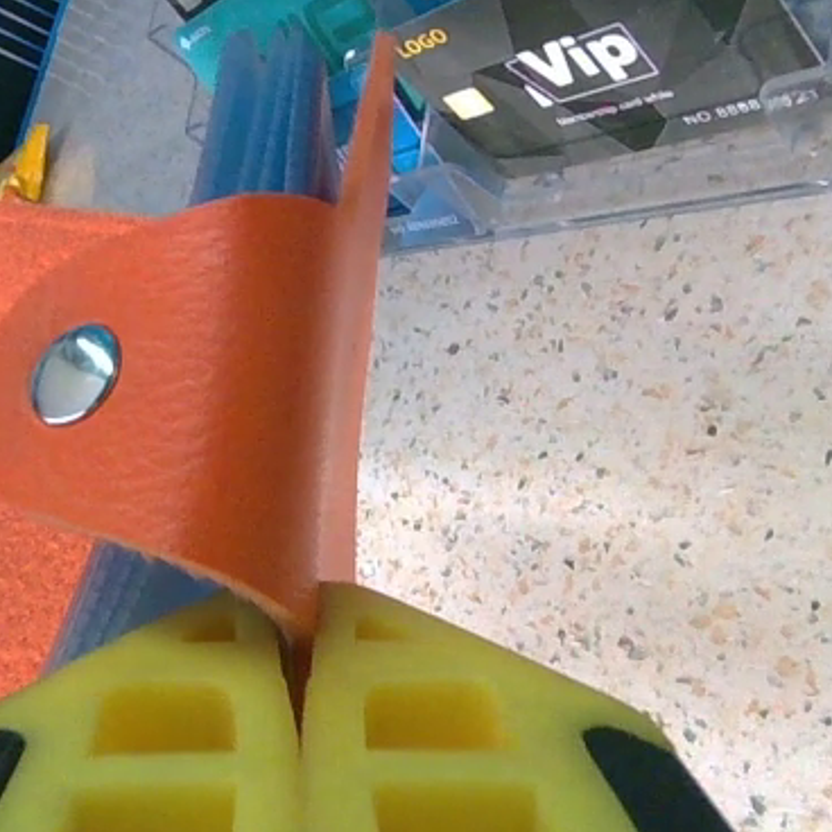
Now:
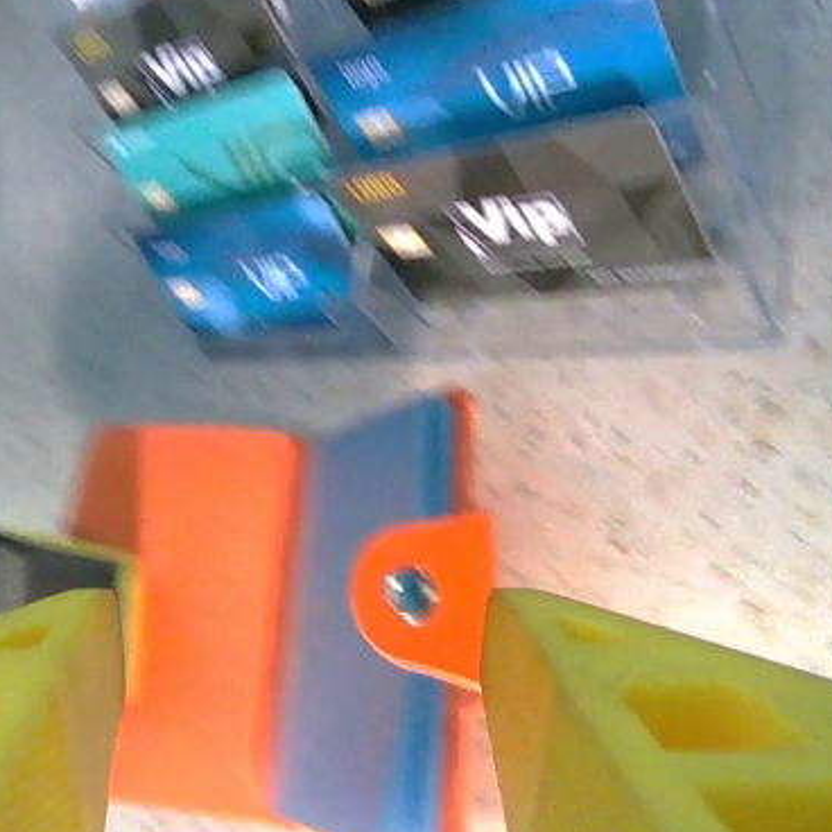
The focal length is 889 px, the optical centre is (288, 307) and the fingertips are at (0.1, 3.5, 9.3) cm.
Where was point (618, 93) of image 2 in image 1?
out of view
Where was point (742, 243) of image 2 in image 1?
out of view
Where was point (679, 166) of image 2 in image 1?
out of view
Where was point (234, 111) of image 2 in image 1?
out of view
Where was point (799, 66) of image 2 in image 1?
out of view
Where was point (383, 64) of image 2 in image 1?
out of view
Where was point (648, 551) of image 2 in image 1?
[747, 436]
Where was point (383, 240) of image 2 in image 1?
[445, 106]
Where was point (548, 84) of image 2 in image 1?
out of view
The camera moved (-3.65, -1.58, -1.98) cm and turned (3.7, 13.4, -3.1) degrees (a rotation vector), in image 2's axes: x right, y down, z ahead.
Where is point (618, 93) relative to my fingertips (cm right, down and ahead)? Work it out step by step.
In image 1: out of view, so can't triangulate
Depth ≈ 19.2 cm
Right of the camera = (x - centre x) * depth / focal length = (618 - 288) * 19.2 / 889 = 7.1 cm
Down from the camera = (y - centre y) * depth / focal length = (93 - 307) * 19.2 / 889 = -4.6 cm
Offset = (right, down, depth) - fingertips = (7.1, -4.6, 19.2) - (0.1, 3.5, 9.3) = (7.0, -8.1, 9.9) cm
Between the fingers? no
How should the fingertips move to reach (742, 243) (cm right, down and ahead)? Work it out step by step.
In image 1: out of view, so can't triangulate
Depth ≈ 19.9 cm
Right of the camera ≈ 10.3 cm
Down from the camera ≈ -1.5 cm
Offset = (right, down, depth) - fingertips = (10.3, -1.5, 19.9) - (0.1, 3.5, 9.3) = (10.2, -5.0, 10.6) cm
Between the fingers? no
